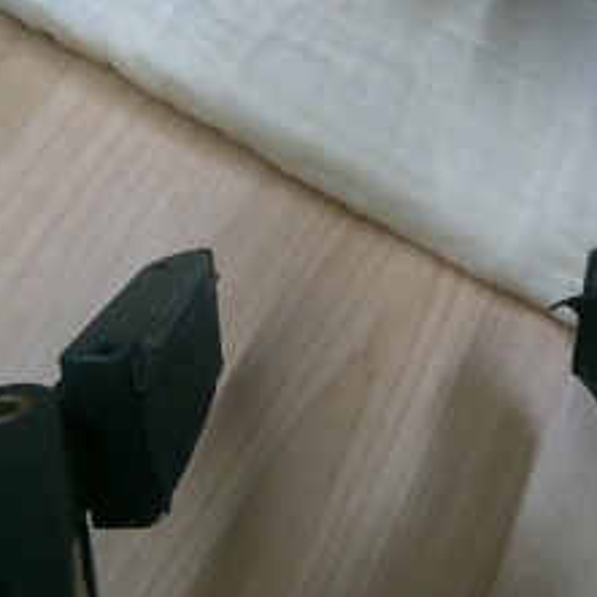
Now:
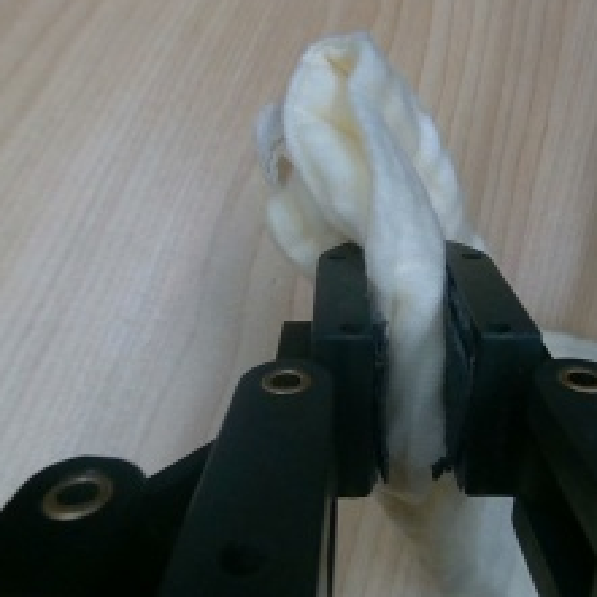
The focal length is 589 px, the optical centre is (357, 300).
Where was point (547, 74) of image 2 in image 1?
out of view
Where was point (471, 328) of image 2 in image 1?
on the gripper
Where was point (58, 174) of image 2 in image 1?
out of view
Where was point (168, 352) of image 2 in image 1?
out of view
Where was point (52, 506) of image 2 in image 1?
on the gripper
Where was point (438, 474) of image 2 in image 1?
on the gripper
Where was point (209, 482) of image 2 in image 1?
on the gripper
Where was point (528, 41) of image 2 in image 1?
out of view
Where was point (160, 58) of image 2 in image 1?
out of view
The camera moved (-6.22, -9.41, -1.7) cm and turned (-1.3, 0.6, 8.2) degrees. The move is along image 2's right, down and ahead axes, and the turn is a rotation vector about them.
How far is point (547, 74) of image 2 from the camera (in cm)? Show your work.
Match in image 1: out of view, so can't triangulate
Depth by eye ≈ 20.5 cm
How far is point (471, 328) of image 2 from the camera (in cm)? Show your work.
Match in image 1: it moves with the camera, so can't triangulate
Depth by eye ≈ 8.4 cm
